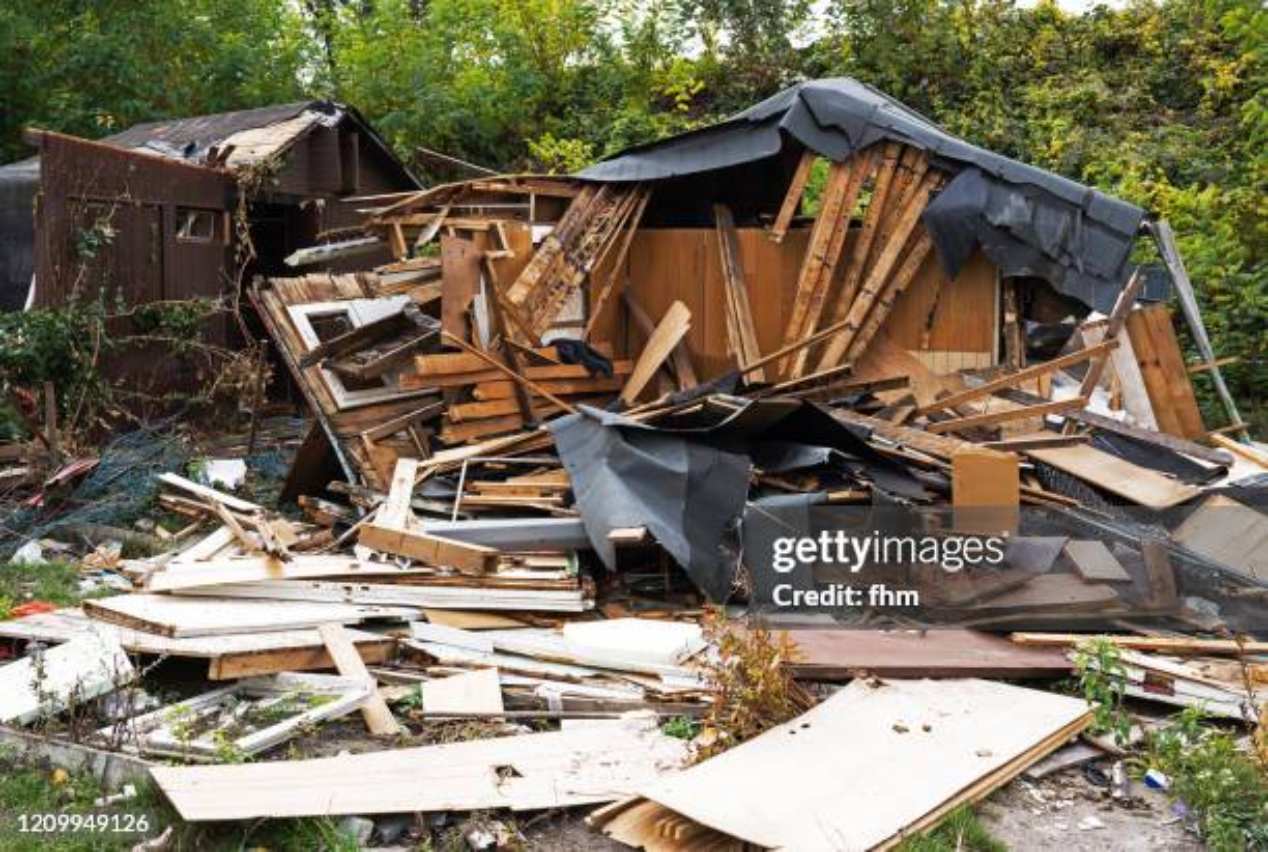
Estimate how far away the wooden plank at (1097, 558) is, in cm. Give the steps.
Edge pixels: (1066, 542), (1130, 580)
Physical size ≈ 40.2 cm
Apparent size = sqrt((1130 - 1066)^2 + (580 - 542)^2) = 74 px
Focal length ≈ 1280 px
Distance from the camera = focal length * physical size / apparent size = 1280 * 40.2 / 74 = 695.4 cm
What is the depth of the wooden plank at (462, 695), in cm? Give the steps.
Edge pixels: (421, 698), (502, 693)
Physical size ≈ 38.8 cm
Apparent size = sqrt((502 - 421)^2 + (698 - 693)^2) = 81 px
Distance from the camera = focal length * physical size / apparent size = 1280 * 38.8 / 81 = 613.1 cm
